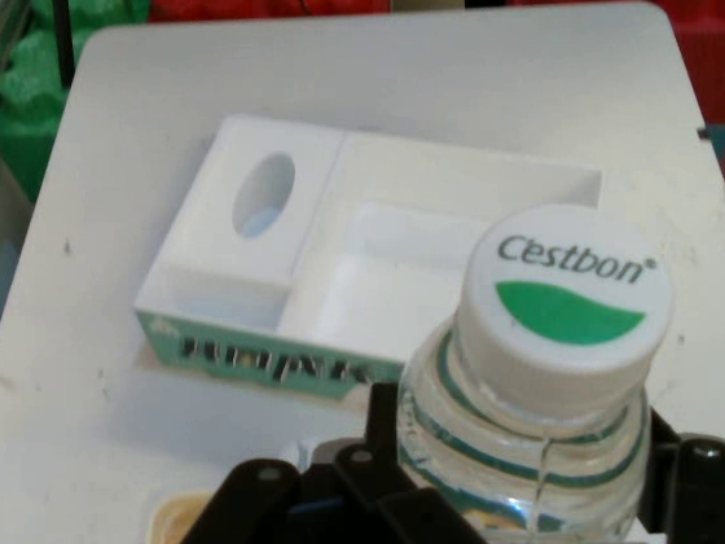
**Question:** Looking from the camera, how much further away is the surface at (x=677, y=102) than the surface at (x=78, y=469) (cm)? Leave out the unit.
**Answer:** 17.3

